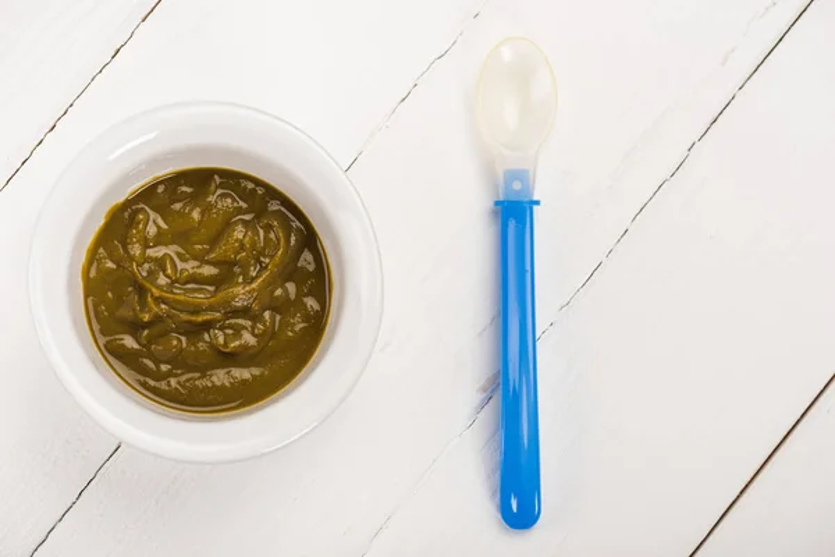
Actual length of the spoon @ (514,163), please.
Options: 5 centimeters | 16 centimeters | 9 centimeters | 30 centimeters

16 centimeters

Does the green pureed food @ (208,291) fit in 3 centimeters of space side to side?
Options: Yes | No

No

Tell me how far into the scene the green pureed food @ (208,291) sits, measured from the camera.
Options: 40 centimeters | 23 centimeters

40 centimeters

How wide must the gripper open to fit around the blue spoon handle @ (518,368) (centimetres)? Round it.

1 centimeter

